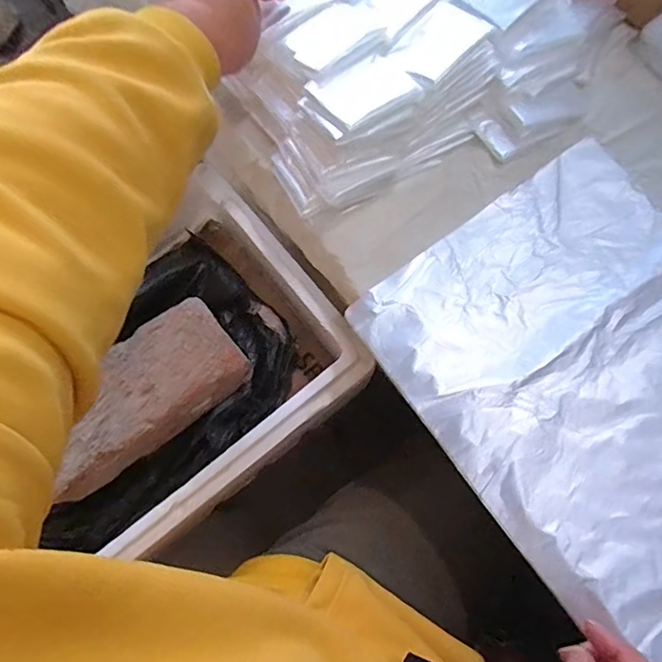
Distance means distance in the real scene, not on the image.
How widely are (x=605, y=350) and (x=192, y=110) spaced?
0.370 m

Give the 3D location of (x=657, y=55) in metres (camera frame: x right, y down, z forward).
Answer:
(0.321, -0.269, 0.469)

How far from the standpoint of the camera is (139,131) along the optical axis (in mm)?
301

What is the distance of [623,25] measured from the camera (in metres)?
0.499

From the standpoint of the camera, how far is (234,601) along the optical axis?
0.744ft

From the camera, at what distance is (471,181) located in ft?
1.502

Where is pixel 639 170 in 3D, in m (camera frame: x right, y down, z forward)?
(0.294, -0.152, 0.450)

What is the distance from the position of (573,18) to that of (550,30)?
30 millimetres

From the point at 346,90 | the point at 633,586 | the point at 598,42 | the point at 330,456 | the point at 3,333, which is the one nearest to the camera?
the point at 3,333

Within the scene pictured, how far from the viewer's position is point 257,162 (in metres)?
0.504

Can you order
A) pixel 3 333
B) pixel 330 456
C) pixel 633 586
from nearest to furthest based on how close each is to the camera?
pixel 3 333
pixel 633 586
pixel 330 456

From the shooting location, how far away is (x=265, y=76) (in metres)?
0.469

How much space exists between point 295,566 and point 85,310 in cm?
30.4

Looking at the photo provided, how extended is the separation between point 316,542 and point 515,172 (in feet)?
1.320

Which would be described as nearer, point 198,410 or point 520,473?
point 520,473

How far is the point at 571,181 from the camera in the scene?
1.481 ft

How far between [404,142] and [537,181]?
132 millimetres

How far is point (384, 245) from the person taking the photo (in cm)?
45.1

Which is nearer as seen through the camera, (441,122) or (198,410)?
(441,122)

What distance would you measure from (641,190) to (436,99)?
21.1cm

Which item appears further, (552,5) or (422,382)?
(552,5)

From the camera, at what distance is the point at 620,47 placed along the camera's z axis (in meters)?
0.481

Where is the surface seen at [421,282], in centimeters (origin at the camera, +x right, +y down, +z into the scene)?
(8.3, -4.4, 43.7)
